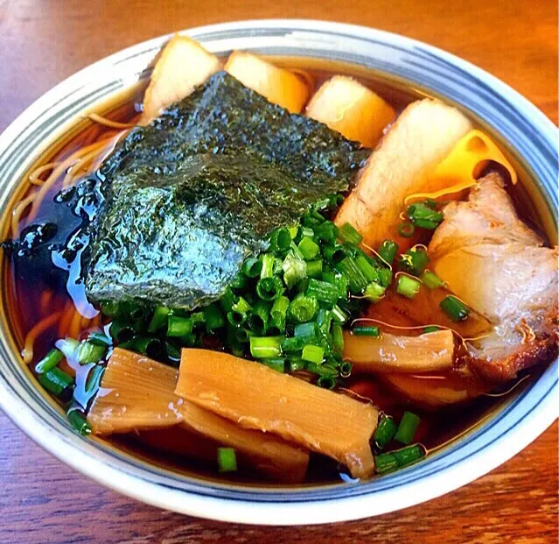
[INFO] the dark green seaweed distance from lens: 28 cm
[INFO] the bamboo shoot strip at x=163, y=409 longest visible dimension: 7 cm
